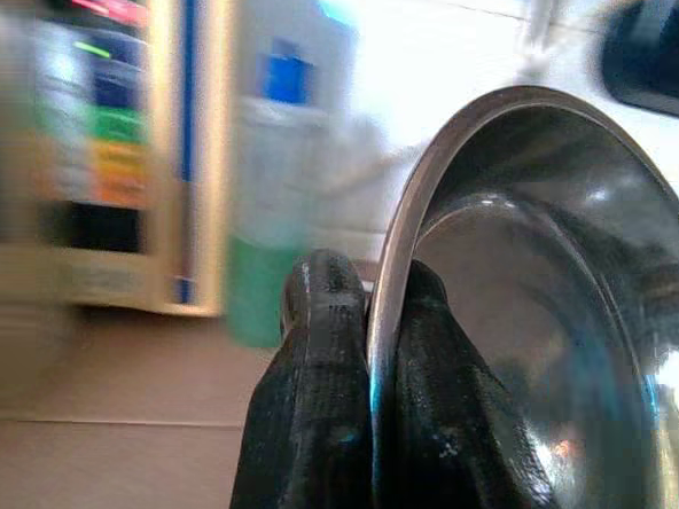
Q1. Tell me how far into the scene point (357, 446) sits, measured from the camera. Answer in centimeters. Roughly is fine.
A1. 6

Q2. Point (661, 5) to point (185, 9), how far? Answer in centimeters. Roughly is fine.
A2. 44

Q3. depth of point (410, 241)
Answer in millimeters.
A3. 78

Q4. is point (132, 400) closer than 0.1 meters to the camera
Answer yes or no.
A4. No.

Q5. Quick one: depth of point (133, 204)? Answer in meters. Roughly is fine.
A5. 0.28

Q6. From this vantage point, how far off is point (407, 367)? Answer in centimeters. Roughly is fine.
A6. 7

